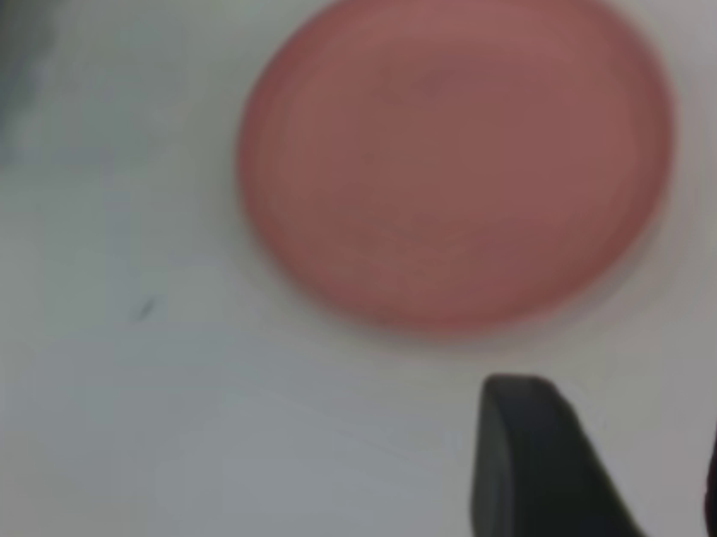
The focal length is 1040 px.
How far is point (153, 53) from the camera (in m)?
0.59
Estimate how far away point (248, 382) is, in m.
0.47
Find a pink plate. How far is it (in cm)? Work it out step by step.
Position in the image: (456, 146)
Endpoints: (255, 228), (659, 66)
Size in pixels = sqrt((659 - 255)^2 + (228 - 66)^2) = 435 px
True size ≈ 19.9 cm
Distance = focal length * true size / size in pixels = 1040 * 19.9 / 435 = 47.6 cm
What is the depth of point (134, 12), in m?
0.61
